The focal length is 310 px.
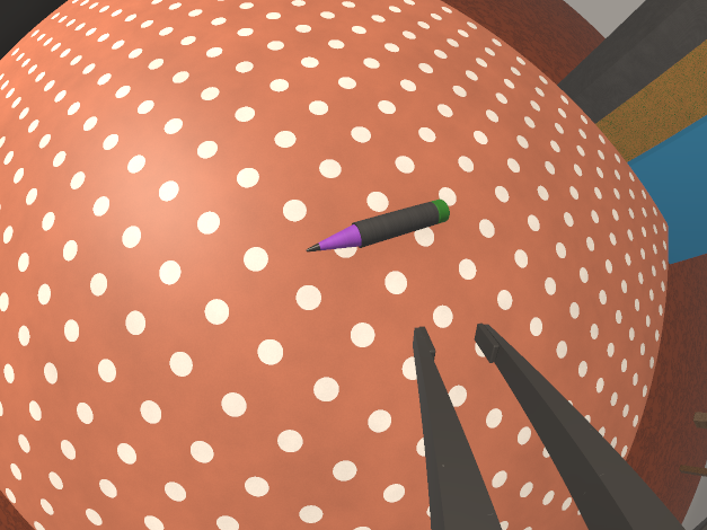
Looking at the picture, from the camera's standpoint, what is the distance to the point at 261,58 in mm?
191

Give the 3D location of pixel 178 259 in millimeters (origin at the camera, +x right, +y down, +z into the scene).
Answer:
(-96, -3, 150)

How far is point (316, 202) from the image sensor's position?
17.4 centimetres

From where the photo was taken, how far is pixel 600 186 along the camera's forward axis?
0.246 metres

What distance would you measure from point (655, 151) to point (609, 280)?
1546 millimetres

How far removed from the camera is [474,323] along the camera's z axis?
178mm

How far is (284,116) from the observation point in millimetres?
183

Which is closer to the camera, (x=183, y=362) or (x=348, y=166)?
(x=183, y=362)

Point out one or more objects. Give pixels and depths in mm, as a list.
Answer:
- marker (387, 226): 164 mm

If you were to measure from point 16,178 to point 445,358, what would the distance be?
0.345 metres

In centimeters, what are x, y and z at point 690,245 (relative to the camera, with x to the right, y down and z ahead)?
(206.0, -12.0, 104.9)

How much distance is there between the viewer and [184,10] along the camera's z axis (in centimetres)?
19.1

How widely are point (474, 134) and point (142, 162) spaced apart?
0.239 m

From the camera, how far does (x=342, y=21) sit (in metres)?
0.218

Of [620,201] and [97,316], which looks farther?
[620,201]

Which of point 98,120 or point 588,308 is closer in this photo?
point 98,120

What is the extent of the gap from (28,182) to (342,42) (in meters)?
0.278

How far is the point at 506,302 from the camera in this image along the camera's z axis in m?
0.187
